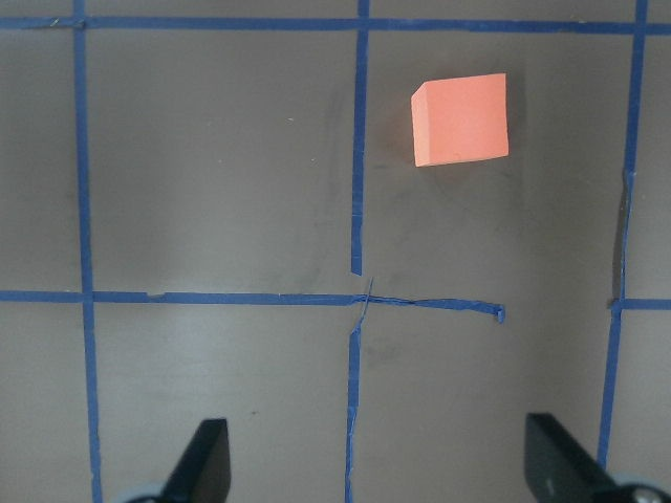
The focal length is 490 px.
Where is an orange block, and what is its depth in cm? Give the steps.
Pixel: (459, 125)
Opposite edges: (413, 125), (505, 115)
Size in pixels = √((505 − 413)² + (125 − 115)²) = 93 px
True size ≈ 7.3 cm
Distance from the camera = focal length × true size ÷ size in pixels = 490 × 7.3 ÷ 93 = 38.5 cm
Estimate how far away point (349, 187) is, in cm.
43.0
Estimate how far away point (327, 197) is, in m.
0.43
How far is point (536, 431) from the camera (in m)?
0.14
